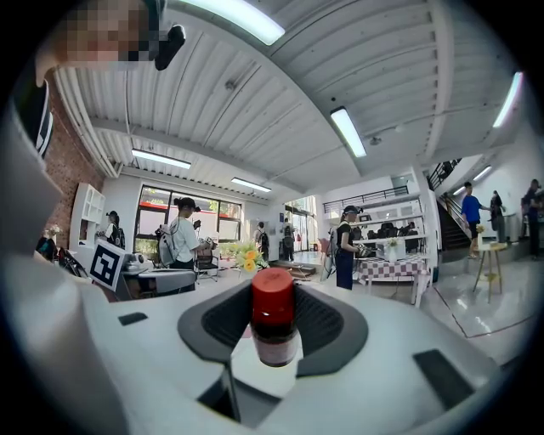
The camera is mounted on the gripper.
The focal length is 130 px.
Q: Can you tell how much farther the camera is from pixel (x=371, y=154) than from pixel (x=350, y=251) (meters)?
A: approx. 0.94 m
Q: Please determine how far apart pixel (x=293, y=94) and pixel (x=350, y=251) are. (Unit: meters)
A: approx. 2.21 m
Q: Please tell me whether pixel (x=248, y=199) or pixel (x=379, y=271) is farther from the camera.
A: pixel (x=248, y=199)
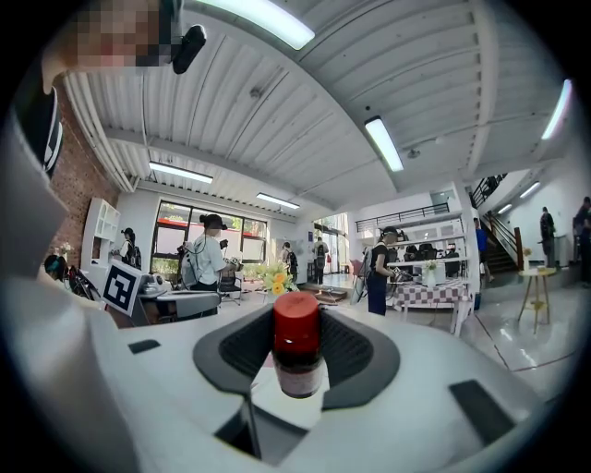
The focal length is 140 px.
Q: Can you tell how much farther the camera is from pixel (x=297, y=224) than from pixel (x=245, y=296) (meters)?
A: approx. 1.77 m
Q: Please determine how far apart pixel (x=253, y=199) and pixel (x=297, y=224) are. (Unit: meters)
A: approx. 2.03 m
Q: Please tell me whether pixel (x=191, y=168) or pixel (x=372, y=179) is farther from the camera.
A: pixel (x=372, y=179)
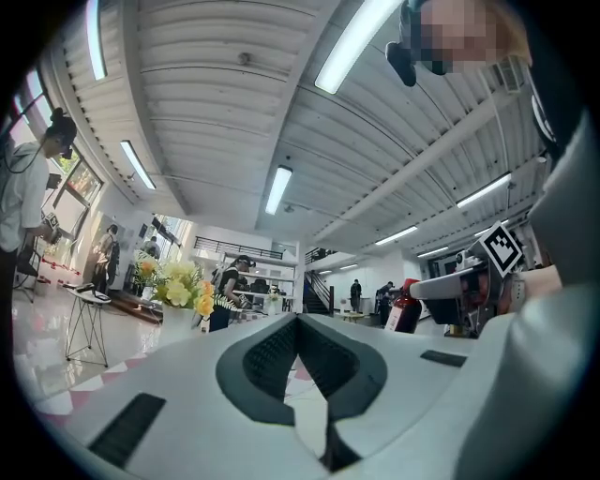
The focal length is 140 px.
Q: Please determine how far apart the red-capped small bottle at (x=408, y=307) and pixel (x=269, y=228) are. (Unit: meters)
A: approx. 4.21 m
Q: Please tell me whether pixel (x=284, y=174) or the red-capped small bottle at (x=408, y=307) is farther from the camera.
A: pixel (x=284, y=174)
